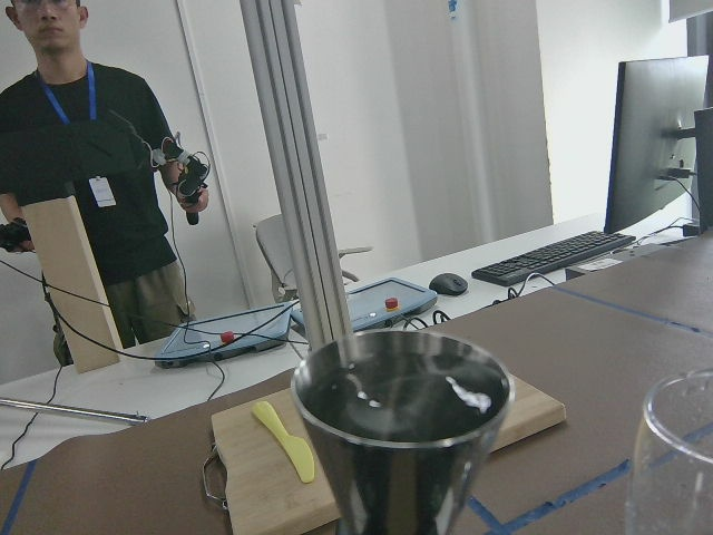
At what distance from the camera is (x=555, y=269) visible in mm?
1264

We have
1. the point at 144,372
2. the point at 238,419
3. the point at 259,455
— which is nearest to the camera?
the point at 259,455

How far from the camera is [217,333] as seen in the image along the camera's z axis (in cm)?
114.6

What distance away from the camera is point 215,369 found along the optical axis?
1.072m

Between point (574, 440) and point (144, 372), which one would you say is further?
point (144, 372)

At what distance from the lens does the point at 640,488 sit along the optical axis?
0.183 metres

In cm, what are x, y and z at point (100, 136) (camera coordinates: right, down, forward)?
(-56.3, -29.5, 113.8)

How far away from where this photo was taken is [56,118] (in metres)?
1.511

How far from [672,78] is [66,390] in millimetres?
1425

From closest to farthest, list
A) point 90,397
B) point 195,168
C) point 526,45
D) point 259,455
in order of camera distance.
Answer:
1. point 259,455
2. point 90,397
3. point 195,168
4. point 526,45

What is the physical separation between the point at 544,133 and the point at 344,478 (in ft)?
7.937

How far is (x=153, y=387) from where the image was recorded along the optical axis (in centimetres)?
104.2

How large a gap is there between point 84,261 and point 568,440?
1.069 meters

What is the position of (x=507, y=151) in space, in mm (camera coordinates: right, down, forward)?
(740, -587, 2546)

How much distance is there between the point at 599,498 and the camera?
0.411 m

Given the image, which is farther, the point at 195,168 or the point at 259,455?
the point at 195,168

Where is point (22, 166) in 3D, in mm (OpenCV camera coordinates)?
(-710, -221, 1097)

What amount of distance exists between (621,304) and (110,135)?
1.067 meters

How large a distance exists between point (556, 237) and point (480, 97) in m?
1.211

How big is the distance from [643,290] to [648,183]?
1.237 ft

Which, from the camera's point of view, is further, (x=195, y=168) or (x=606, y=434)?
(x=195, y=168)

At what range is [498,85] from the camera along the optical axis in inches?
98.02

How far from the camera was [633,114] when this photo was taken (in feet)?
3.143
